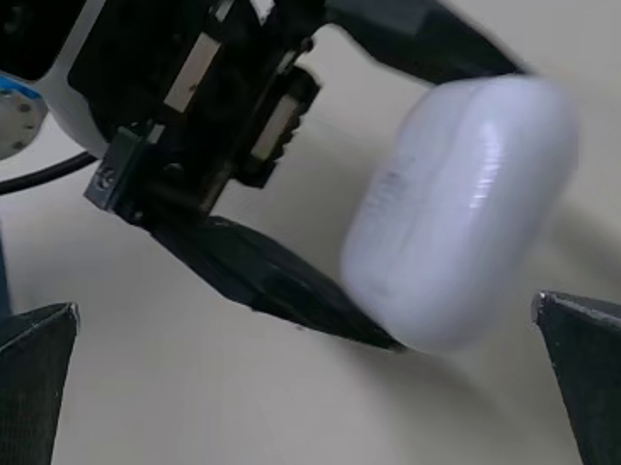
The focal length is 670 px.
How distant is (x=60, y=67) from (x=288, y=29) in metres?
0.058

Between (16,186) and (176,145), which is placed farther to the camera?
(16,186)

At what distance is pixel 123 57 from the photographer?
0.160m

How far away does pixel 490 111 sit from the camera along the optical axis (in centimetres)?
11.7

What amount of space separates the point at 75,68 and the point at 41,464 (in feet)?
0.343

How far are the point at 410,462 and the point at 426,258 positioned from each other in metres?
0.096

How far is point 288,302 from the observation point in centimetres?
15.7

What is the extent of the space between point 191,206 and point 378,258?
61 mm

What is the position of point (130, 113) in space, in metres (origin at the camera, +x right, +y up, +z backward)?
(-0.045, 0.029, -0.162)

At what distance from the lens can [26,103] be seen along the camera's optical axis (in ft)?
0.802

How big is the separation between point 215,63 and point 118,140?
0.030 m

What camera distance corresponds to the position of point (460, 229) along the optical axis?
0.376 feet

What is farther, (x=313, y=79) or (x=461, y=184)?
(x=313, y=79)

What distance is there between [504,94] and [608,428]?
0.058 m

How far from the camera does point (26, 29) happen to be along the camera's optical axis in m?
0.143

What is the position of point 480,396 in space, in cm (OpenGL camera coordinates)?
(4.9, -4.7, -19.4)

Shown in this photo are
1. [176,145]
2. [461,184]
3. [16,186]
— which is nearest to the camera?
[461,184]

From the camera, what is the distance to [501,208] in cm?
11.3

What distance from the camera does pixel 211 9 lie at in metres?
0.155

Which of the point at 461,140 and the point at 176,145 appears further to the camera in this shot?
the point at 176,145

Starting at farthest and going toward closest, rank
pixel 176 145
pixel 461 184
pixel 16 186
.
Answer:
1. pixel 16 186
2. pixel 176 145
3. pixel 461 184

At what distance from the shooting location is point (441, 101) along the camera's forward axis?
133 mm

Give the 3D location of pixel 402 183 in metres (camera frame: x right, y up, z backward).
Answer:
(0.018, 0.010, -0.135)
